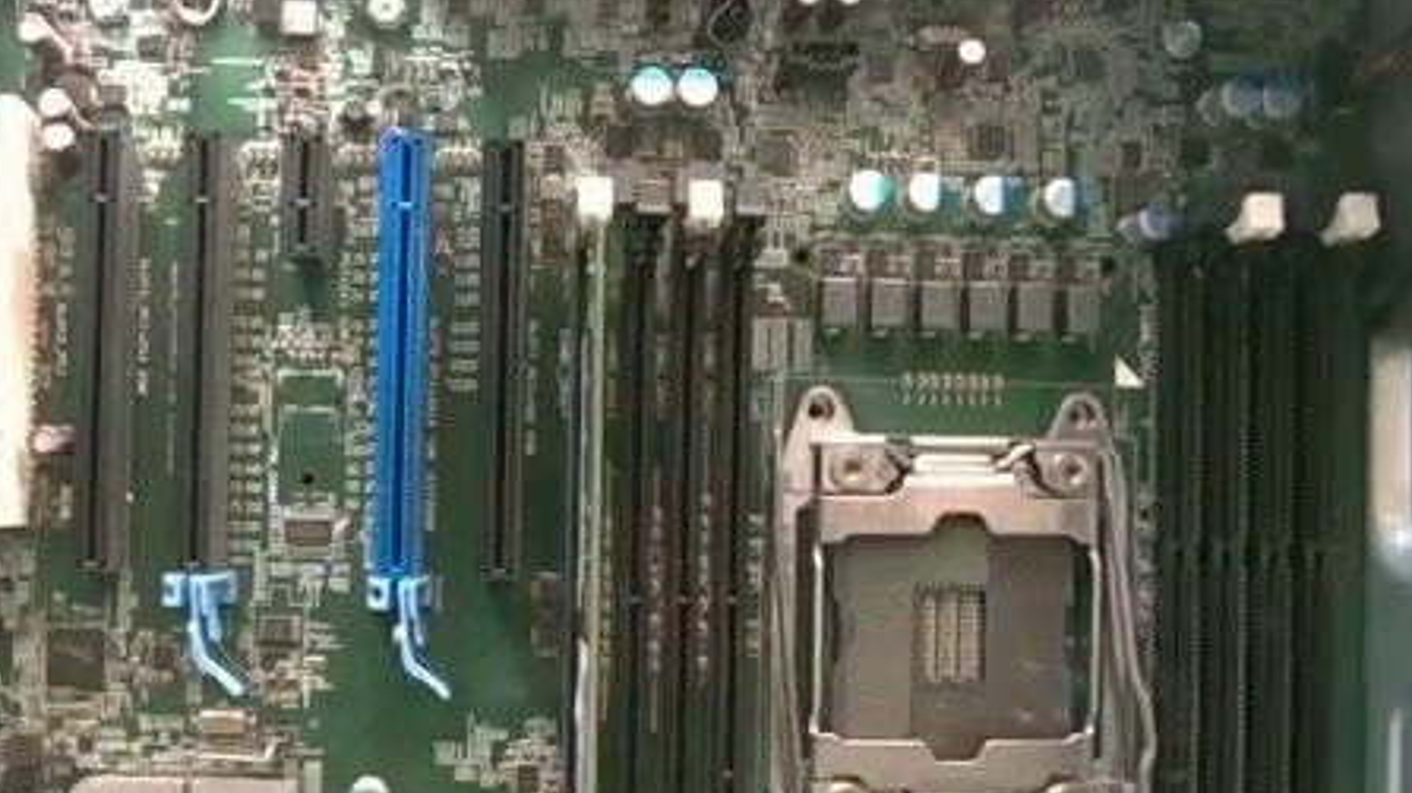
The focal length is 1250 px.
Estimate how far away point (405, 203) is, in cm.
25.1
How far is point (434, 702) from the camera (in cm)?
25.9
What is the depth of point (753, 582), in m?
0.260
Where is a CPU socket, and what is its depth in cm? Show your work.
Location: (946, 608)
Opposite edges: (769, 635), (1116, 635)
Size in the image = 1116 - 769 = 347 px
True size ~ 7.5 cm
Depth = focal length * true size / size in the image = 1250 * 7.5 / 347 = 27.0 cm
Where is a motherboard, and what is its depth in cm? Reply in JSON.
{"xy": [687, 431], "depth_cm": 25.9}
